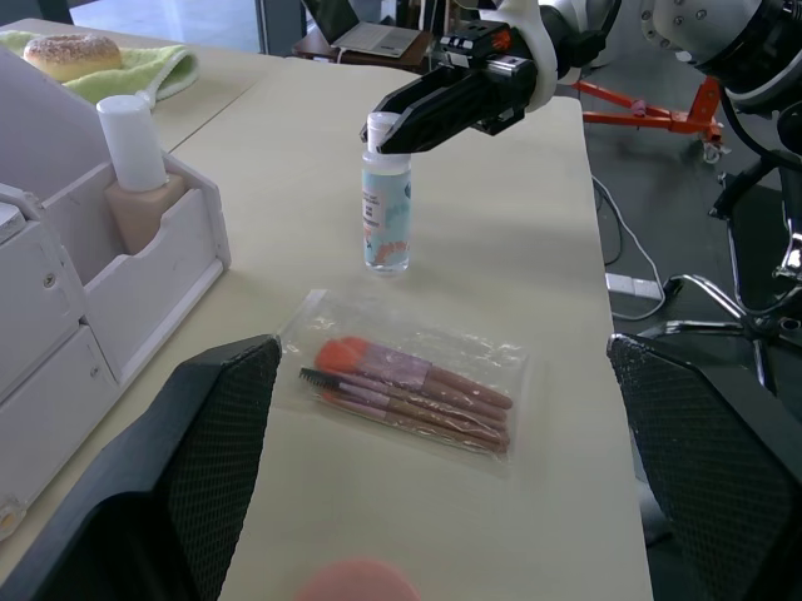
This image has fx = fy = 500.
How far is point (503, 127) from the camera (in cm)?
31.9
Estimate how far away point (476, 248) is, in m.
0.376
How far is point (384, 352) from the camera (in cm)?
29.1
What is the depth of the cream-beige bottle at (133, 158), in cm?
24.8
